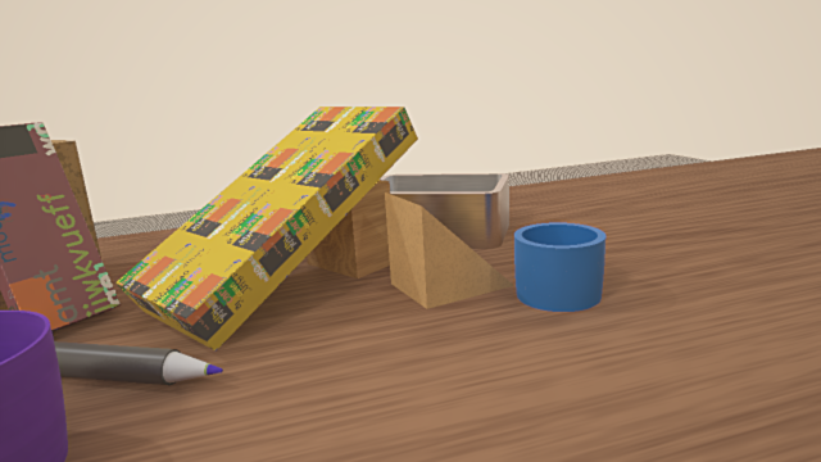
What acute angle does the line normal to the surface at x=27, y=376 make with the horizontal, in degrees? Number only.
2
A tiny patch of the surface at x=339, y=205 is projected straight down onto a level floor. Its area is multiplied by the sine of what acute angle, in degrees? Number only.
0
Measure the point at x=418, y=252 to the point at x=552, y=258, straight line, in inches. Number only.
3.1
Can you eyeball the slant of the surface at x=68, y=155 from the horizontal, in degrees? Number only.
90
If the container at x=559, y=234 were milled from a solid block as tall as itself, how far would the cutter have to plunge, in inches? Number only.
1.3
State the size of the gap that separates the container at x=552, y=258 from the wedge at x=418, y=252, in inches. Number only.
0.2
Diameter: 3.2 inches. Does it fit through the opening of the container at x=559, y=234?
No
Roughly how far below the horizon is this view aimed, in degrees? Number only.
16
